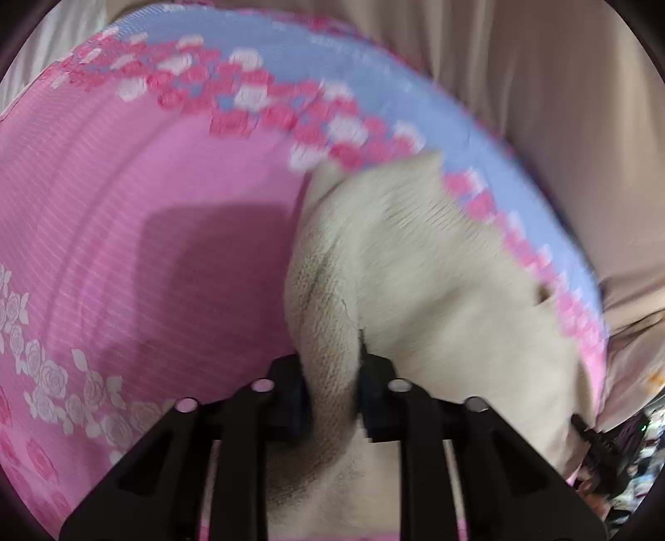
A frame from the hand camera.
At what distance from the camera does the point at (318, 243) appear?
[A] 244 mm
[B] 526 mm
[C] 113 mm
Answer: C
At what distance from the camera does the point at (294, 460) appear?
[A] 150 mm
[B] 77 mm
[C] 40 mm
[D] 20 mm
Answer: B
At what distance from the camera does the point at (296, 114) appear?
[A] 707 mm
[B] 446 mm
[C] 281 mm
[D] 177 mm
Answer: D
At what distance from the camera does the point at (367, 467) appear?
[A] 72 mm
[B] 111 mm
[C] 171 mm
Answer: B
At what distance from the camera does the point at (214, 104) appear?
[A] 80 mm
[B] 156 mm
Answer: B
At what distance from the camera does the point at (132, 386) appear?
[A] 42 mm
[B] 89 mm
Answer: B
